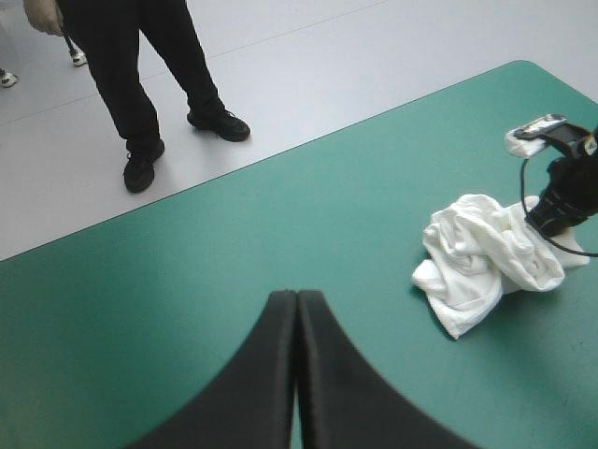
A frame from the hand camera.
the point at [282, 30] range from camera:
2.49 m
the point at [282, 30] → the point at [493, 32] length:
1.07 m
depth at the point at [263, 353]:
0.09 m
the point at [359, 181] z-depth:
0.73 m
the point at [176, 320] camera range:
0.59 m
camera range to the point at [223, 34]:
2.52 m
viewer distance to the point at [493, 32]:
2.33 m
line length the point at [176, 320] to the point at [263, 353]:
0.54 m
